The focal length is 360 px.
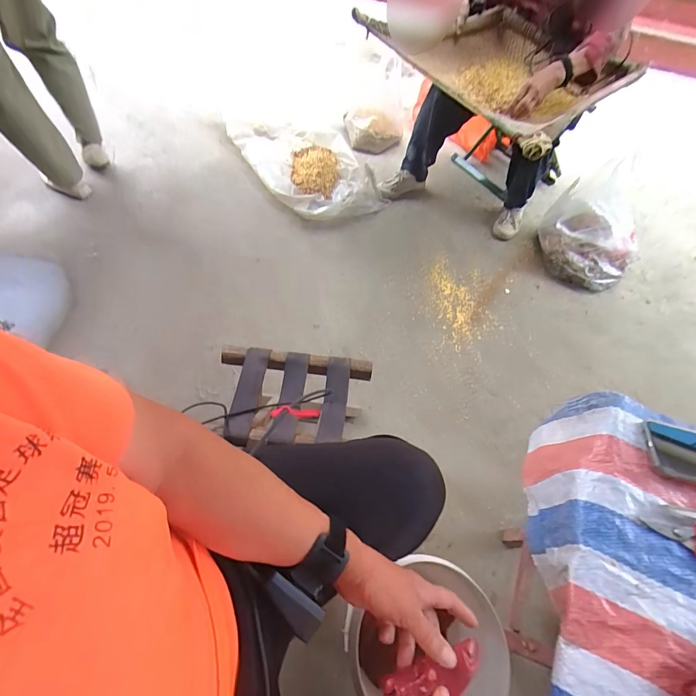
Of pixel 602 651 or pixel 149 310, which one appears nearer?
pixel 602 651

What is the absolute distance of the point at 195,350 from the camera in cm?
106.0

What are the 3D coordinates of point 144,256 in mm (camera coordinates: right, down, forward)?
(-695, -312, 1212)

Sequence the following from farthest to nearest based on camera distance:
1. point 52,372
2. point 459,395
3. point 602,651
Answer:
point 459,395 > point 602,651 > point 52,372

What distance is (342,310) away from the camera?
1.154 meters

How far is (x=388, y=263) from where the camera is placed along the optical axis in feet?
4.240

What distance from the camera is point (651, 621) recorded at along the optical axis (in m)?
0.384

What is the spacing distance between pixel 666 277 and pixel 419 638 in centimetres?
163.4

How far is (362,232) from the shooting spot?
1.383 metres

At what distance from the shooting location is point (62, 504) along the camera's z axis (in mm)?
187

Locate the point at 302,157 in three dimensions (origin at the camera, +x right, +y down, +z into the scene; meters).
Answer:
(-0.182, -0.767, 1.430)

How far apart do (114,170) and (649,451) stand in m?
1.681

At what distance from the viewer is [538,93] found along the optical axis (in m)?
1.016

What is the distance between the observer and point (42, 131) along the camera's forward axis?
1099 mm

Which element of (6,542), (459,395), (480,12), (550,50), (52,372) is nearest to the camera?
(6,542)

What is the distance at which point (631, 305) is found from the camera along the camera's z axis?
1.290 meters

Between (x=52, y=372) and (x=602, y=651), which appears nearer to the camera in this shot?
(x=52, y=372)

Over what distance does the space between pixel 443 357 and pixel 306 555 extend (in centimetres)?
84.6

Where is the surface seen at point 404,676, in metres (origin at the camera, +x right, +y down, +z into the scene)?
(0.054, 0.312, 0.338)

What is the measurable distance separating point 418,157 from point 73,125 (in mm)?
1215

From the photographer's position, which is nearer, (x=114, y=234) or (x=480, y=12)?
(x=114, y=234)

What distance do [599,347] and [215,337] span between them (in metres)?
1.218

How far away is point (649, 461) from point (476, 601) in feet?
1.220
